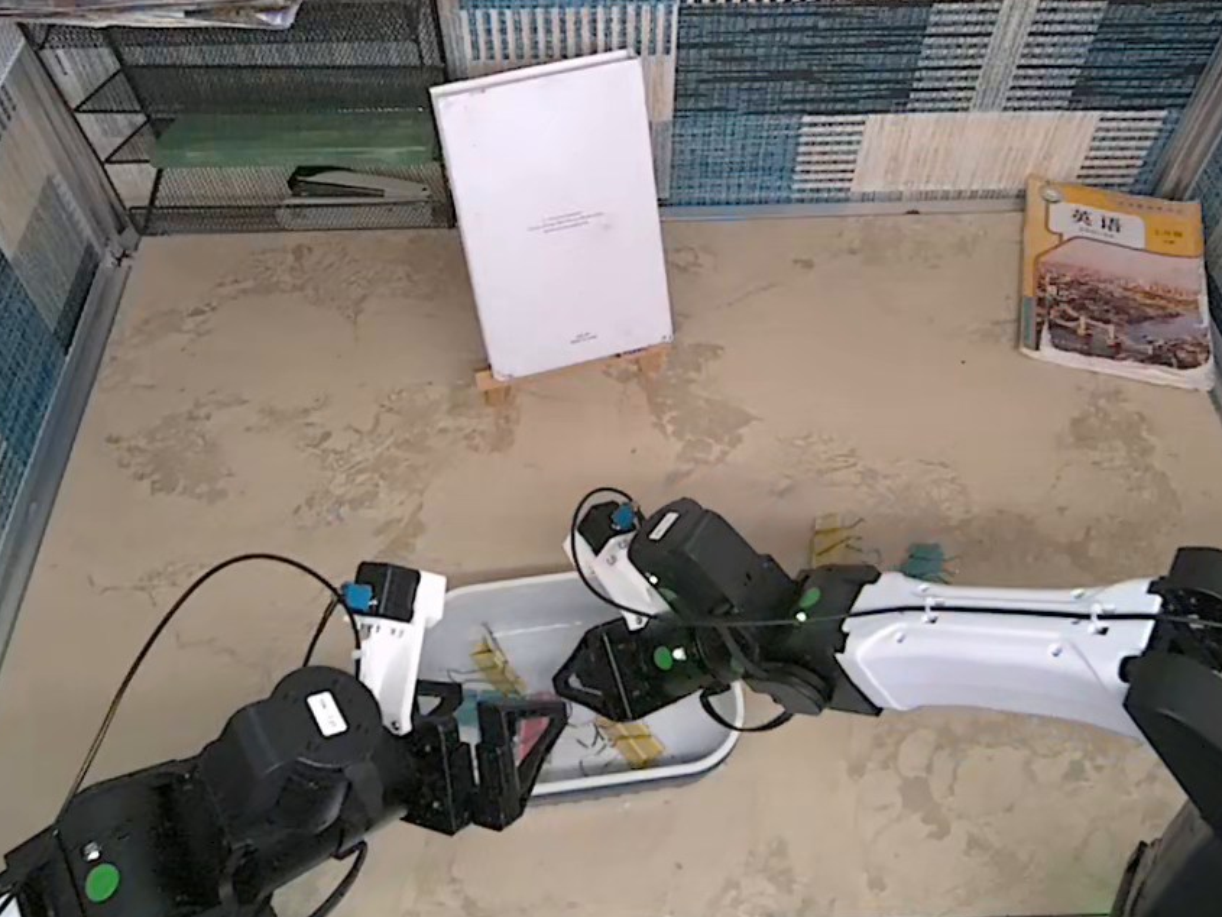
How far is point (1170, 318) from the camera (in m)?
1.11
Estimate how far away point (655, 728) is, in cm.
85.5
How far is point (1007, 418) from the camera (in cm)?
104.9
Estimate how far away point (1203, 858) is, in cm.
54.3
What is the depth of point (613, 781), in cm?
78.1
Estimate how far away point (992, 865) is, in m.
0.81
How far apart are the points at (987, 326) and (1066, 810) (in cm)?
46.9
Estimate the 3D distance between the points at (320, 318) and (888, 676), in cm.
73.5
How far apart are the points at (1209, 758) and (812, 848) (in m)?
0.44
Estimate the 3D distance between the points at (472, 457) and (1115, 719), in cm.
65.6
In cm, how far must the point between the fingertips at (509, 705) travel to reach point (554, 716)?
5.4
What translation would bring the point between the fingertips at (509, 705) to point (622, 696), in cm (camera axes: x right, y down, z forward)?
7.4, 0.4, 2.7
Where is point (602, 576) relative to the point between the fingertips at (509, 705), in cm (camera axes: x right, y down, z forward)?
6.0, -6.4, 8.3
